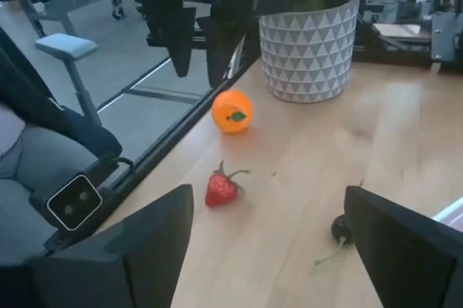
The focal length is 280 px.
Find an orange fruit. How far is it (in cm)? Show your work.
Position in the image: (231, 107)
Opposite edges: (231, 90), (231, 132)
Apparent size = 132 - 90 = 42 px
True size: about 5.4 cm
Distance = focal length * true size / apparent size = 280 * 5.4 / 42 = 36.0 cm
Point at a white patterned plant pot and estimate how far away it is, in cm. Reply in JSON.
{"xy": [307, 38], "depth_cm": 34.9}
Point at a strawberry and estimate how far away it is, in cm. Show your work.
Position in the image: (222, 192)
Opposite edges: (209, 181), (238, 193)
Apparent size = sqrt((238 - 209)^2 + (193 - 181)^2) = 31 px
True size: about 3.1 cm
Distance = focal length * true size / apparent size = 280 * 3.1 / 31 = 28.0 cm
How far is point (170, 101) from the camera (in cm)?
230.5
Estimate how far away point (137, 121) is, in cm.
213.3
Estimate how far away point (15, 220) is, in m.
0.620
